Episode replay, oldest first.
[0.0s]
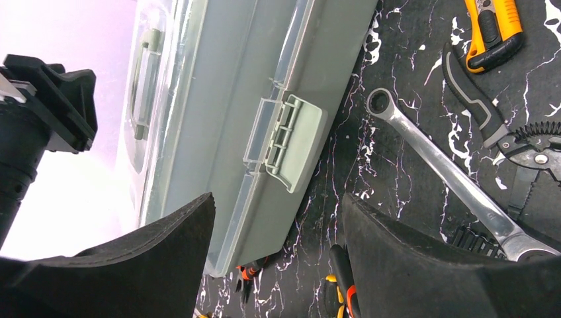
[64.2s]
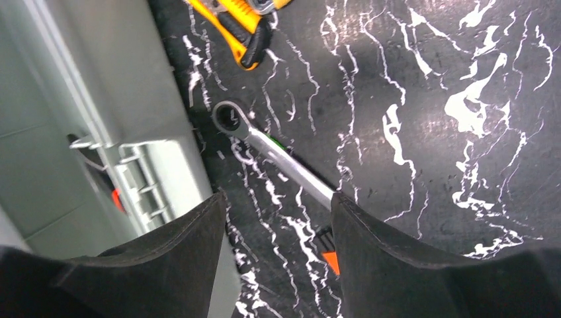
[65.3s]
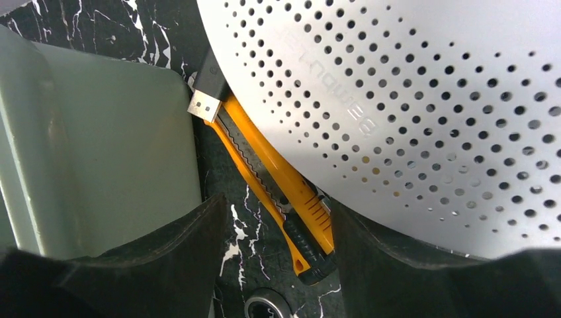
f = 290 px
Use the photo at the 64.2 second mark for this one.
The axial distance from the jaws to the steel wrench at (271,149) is 4in.
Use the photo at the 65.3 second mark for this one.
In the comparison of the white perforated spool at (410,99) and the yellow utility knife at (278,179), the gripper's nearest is the yellow utility knife.
